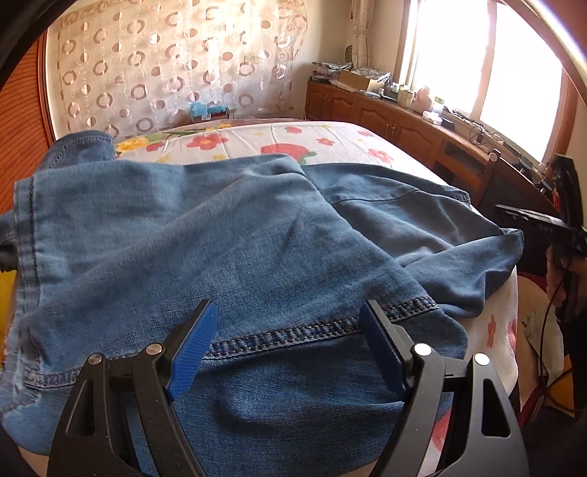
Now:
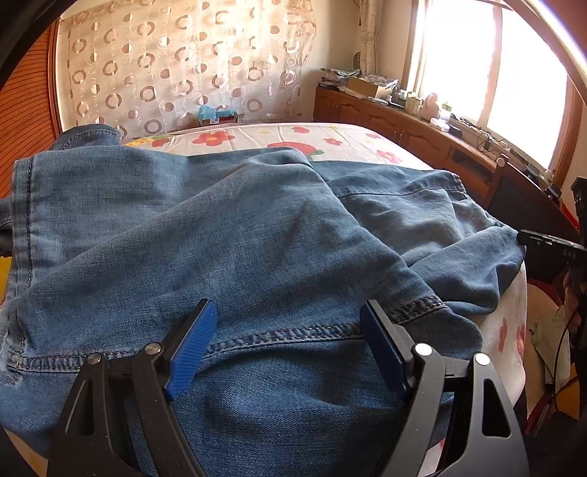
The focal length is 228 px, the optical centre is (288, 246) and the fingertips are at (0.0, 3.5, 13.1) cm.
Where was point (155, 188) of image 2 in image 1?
[155, 201]
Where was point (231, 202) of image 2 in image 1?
[229, 213]
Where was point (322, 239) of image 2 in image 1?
[317, 243]
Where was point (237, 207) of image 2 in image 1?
[236, 217]
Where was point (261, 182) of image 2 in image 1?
[257, 193]
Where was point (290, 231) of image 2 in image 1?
[287, 235]
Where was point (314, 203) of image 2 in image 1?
[309, 209]
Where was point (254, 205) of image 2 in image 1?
[252, 214]
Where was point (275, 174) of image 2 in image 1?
[270, 184]
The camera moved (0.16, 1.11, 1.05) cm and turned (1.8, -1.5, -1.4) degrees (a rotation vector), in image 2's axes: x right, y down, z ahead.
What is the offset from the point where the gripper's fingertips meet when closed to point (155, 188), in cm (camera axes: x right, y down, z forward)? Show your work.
Same point in image 1: (155, 201)
Lens distortion: too large to triangulate
Depth by eye ≈ 15.1 cm
Right of the camera ≈ -10.3 cm
Down from the camera ≈ -4.5 cm
From the fingertips = (right, down, depth) − fingertips = (-10.3, -4.5, 15.1) − (0.0, 3.5, 13.1) = (-10.3, -8.0, 2.0) cm
Between the fingers? no
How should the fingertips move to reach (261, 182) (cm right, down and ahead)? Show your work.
Same point in image 1: (257, 193)
Lens distortion: small
Corrected for the turn = (257, 193) rotated by (-1.8, 1.5, 1.4) degrees = (264, 200)
Shift in y = 200 − 182 = 18 px
Pixels from centre = 200 − 246 = -46 px
Depth = (focal length × move down − pixels from centre × move ahead) / shift = (228 × 1.11 − (-46) × 1.05) / 18 = (253.08 − (-48.3)) / 18 = 301.38 / 18 = 16.7 cm
Right of the camera ≈ -2.1 cm
Down from the camera ≈ -4.9 cm
From the fingertips = (right, down, depth) − fingertips = (-2.1, -4.9, 16.7) − (0.0, 3.5, 13.1) = (-2.1, -8.4, 3.6) cm
Between the fingers? no
